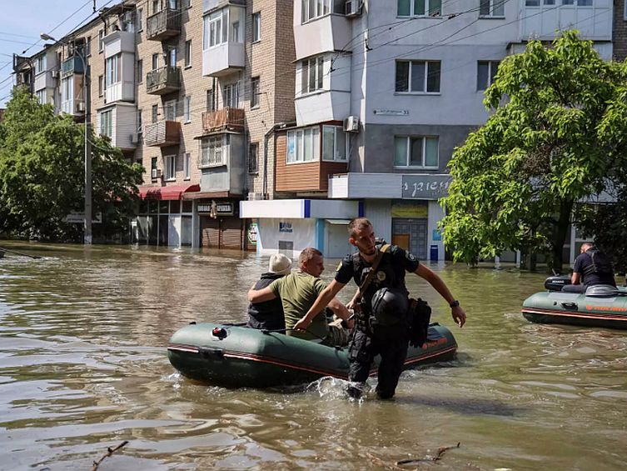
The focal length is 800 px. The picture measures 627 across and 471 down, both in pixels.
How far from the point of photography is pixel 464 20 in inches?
1294

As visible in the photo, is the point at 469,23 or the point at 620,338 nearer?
the point at 620,338

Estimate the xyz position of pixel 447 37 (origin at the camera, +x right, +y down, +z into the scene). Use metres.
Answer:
(5.56, -8.18, 32.98)

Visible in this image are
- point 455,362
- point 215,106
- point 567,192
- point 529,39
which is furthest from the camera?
point 215,106

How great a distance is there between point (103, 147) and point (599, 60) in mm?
29885

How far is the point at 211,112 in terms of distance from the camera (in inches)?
1636

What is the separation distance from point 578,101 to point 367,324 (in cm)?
1906

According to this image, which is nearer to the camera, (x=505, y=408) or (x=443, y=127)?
(x=505, y=408)

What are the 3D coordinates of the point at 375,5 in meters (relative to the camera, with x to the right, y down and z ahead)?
(2.60, -9.69, 33.57)

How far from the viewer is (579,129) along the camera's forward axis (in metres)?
23.4

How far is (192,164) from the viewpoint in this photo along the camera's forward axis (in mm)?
45258

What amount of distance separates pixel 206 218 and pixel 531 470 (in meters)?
39.8

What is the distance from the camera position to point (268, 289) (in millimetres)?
8615

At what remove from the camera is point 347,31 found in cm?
3455

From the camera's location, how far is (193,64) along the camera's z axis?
45.0 meters

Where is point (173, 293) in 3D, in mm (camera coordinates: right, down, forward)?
(-3196, 1313, 18236)

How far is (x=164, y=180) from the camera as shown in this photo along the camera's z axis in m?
48.3

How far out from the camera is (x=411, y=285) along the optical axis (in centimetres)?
2132

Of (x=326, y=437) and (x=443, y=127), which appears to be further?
(x=443, y=127)

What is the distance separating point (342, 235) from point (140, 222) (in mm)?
20784

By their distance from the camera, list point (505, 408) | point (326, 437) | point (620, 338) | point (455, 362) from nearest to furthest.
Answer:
point (326, 437)
point (505, 408)
point (455, 362)
point (620, 338)

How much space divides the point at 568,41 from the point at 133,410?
20754 mm

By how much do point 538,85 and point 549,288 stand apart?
1117cm
